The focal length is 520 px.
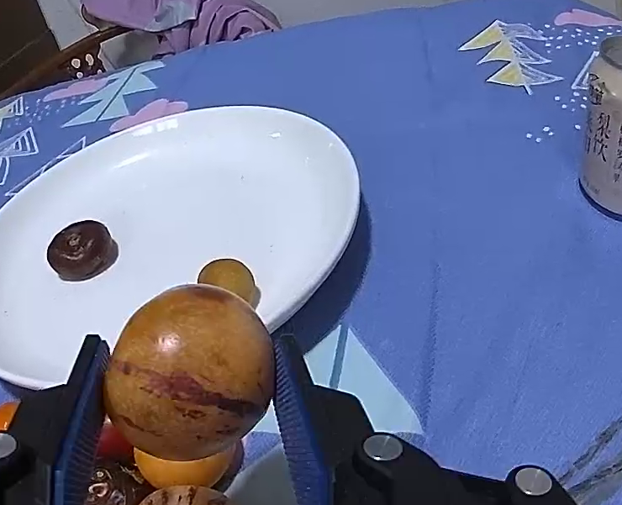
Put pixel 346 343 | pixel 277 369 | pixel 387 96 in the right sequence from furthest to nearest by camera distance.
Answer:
1. pixel 387 96
2. pixel 346 343
3. pixel 277 369

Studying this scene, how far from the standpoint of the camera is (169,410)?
3.95 inches

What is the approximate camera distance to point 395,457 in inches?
3.11

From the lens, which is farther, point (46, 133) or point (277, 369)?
point (46, 133)

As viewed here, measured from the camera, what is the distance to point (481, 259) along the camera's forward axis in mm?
271

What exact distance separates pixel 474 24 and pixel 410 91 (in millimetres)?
157

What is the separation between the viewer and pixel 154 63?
564 millimetres

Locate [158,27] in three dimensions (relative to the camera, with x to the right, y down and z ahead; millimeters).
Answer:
(-326, -507, 1046)

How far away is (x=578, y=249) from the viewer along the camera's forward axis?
0.858 feet

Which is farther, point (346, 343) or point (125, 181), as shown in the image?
point (125, 181)

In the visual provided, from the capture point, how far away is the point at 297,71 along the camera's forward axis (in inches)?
18.77

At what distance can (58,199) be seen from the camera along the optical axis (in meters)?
0.356

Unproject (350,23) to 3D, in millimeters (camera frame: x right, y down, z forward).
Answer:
(52, -251, 539)

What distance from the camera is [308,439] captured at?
8.6 centimetres

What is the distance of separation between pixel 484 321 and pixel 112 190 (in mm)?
280

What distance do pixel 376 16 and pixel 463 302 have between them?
40.7 cm

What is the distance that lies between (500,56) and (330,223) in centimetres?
27.1

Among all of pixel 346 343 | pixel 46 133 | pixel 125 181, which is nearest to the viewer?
pixel 346 343

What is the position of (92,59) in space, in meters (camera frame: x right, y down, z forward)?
(-0.519, -0.474, 1.116)

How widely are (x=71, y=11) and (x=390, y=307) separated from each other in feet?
4.834

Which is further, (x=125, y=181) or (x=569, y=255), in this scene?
(x=125, y=181)

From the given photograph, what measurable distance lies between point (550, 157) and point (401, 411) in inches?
8.21

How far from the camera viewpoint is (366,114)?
398 millimetres
